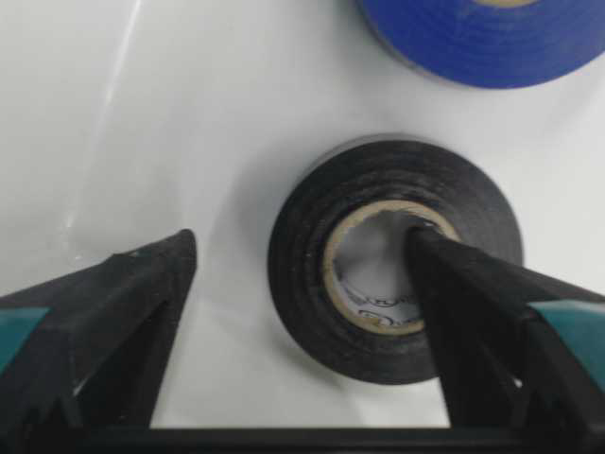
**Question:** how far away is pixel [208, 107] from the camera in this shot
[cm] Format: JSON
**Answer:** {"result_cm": 17.0}

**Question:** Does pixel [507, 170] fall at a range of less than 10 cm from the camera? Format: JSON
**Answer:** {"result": false}

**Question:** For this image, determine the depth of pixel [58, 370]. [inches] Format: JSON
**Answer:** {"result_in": 3.5}

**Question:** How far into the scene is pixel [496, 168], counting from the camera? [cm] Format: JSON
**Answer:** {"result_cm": 17.1}

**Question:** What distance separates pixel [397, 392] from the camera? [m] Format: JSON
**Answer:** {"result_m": 0.184}

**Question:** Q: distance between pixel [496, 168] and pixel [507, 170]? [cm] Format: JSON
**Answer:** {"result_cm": 0.3}

